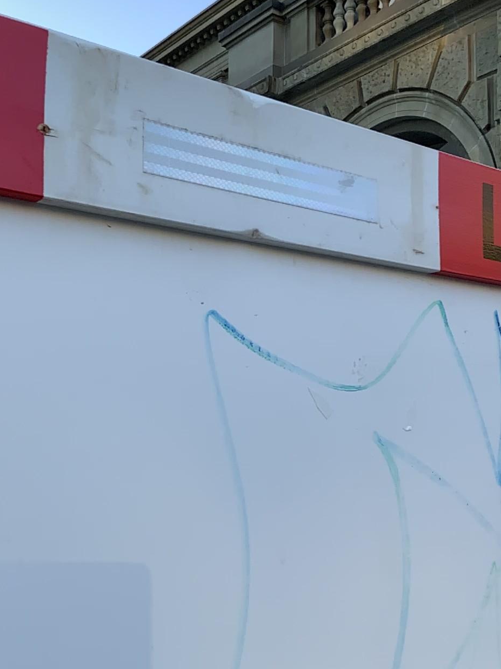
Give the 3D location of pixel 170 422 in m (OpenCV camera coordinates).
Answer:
(-0.07, 0.08, 0.81)

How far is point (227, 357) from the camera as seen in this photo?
33.7 inches

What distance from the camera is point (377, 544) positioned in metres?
0.94

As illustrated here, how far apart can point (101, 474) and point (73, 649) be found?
14 cm

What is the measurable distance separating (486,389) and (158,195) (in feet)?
1.71

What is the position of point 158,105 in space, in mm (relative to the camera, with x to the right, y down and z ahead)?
(-85, -210, 798)

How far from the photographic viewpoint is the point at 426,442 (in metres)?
1.01

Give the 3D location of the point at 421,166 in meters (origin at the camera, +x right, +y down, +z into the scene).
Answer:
(0.20, -0.20, 1.02)

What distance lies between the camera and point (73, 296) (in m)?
0.76

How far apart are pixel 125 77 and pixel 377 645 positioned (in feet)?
2.08

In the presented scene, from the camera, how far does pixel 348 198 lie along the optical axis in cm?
94

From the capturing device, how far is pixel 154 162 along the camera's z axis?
795mm

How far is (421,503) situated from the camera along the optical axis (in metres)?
0.99

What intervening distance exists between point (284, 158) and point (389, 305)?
225mm

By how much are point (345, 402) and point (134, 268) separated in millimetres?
285

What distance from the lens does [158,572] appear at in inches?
30.7

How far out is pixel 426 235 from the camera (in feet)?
3.35

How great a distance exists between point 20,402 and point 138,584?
19 centimetres
